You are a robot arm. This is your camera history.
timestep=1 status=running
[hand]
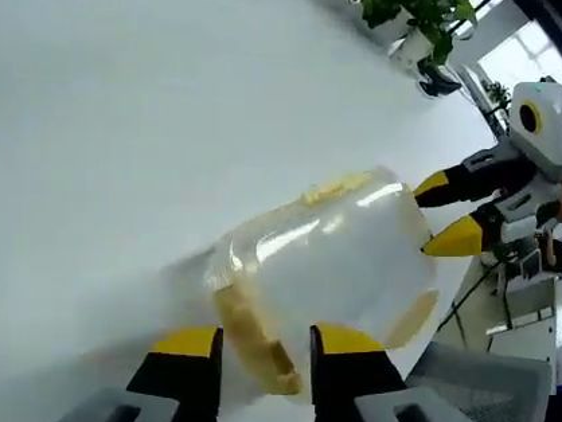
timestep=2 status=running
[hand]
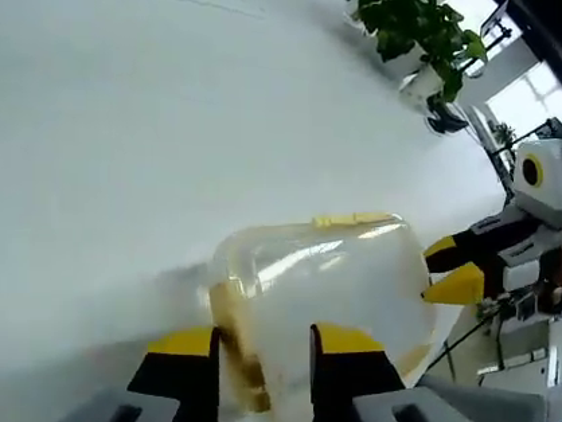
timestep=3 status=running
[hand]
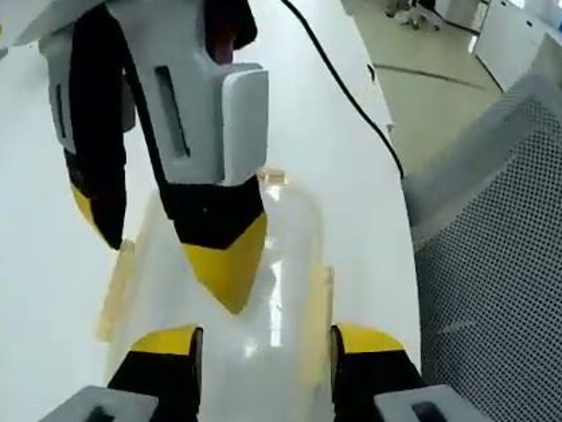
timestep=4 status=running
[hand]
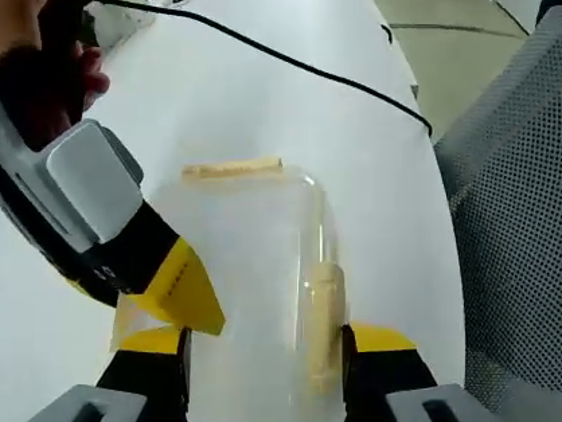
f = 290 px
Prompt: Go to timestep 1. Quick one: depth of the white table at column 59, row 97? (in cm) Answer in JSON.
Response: {"value_cm": 16.2}

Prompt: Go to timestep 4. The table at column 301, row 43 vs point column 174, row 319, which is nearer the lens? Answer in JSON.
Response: {"value": "point column 174, row 319"}

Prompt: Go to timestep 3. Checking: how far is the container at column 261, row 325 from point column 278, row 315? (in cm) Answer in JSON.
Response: {"value_cm": 1.5}

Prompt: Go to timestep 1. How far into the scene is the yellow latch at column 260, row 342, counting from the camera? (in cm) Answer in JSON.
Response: {"value_cm": 11.7}

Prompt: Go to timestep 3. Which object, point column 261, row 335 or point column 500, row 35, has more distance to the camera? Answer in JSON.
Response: {"value": "point column 500, row 35"}

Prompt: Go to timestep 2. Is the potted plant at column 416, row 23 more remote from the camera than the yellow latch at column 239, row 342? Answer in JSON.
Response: {"value": true}

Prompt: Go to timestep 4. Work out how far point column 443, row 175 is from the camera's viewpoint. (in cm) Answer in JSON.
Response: {"value_cm": 22.3}

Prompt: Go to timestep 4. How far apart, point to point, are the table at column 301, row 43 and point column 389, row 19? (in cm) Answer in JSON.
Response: {"value_cm": 191.8}

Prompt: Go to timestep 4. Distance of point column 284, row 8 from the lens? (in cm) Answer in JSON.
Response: {"value_cm": 37.0}

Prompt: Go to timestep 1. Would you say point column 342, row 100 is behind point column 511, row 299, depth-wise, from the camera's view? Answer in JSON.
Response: {"value": false}

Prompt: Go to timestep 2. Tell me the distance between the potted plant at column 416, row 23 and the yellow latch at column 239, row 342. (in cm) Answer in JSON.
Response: {"value_cm": 65.5}

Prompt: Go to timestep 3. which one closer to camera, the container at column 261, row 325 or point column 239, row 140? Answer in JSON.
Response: {"value": "point column 239, row 140"}

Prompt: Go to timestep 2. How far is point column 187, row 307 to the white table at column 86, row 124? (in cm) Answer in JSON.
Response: {"value_cm": 15.1}

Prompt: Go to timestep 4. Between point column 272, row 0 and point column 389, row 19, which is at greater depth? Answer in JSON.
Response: {"value": "point column 389, row 19"}

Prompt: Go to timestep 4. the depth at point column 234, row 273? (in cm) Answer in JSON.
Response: {"value_cm": 21.0}

